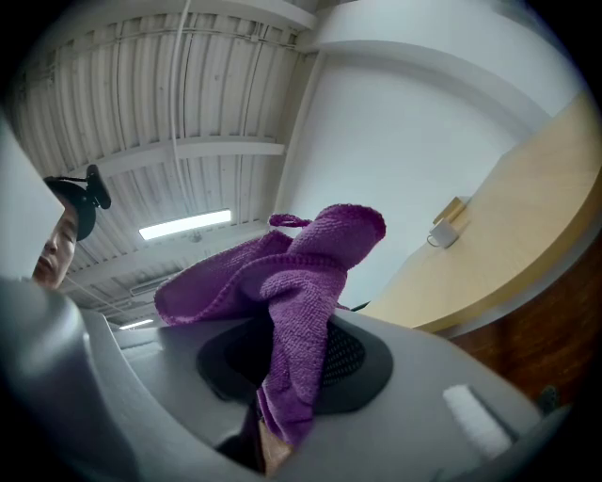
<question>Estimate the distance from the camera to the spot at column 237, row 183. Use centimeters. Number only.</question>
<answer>204</answer>
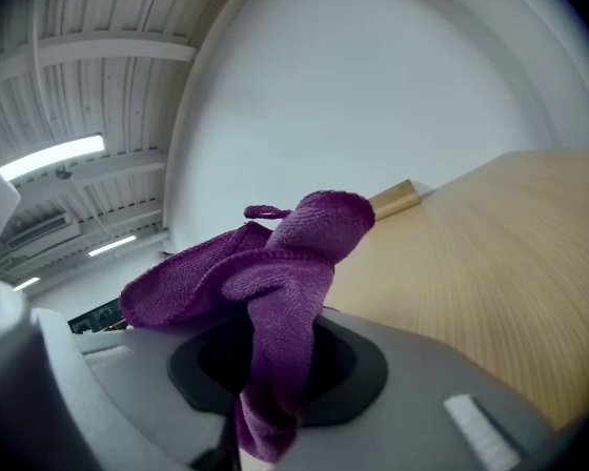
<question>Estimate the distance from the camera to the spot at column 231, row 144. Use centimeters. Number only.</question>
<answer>104</answer>
